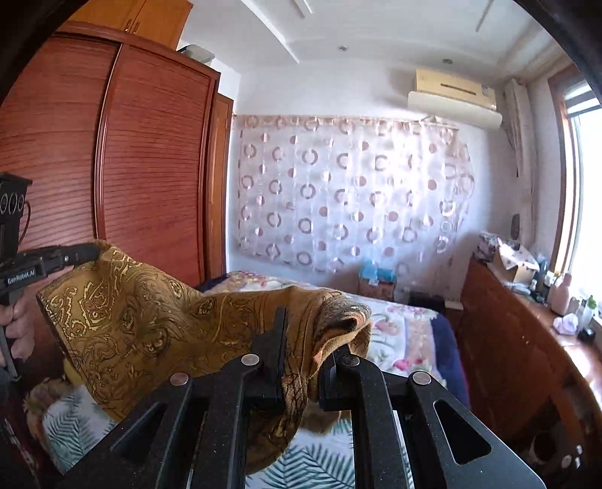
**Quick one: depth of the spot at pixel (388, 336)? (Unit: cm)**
106.5 cm

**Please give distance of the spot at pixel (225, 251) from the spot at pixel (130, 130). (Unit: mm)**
1694 mm

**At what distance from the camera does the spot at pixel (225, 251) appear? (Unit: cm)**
230.8 cm

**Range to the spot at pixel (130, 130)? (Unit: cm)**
68.8 cm

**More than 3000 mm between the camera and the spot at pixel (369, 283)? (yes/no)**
No

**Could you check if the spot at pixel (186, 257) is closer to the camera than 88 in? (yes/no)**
Yes

